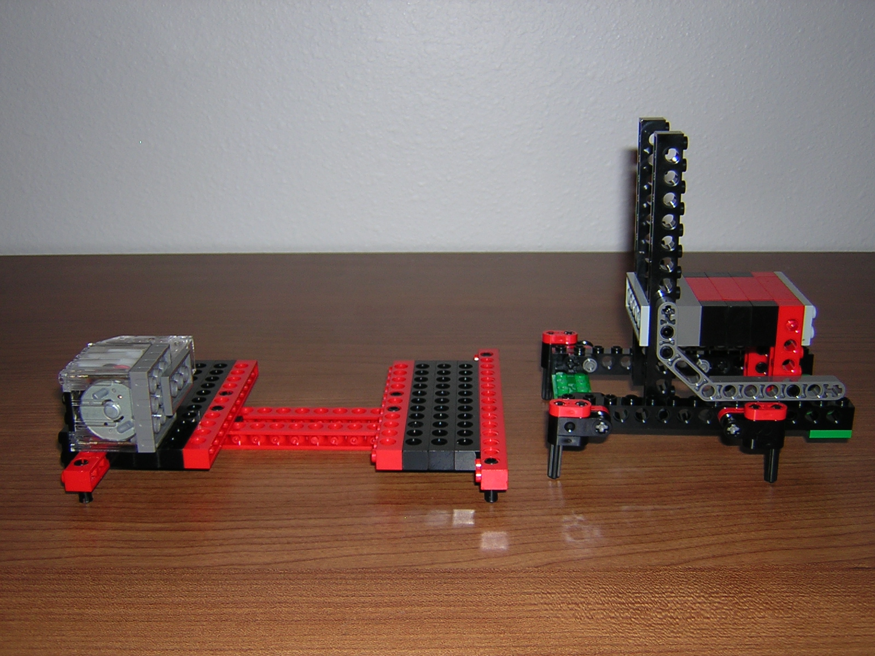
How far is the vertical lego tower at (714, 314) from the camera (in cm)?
40.3
